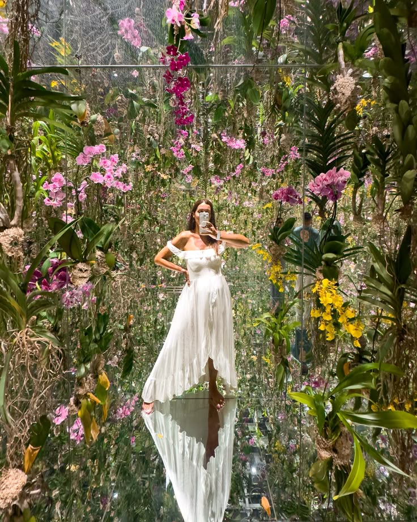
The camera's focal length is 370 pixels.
[request] The person in background located at (306, 294) — depth? Round it. Use a full sentence.
[reply] Along the camera's viewing axis, the person in background located at (306, 294) is 4.0 m out.
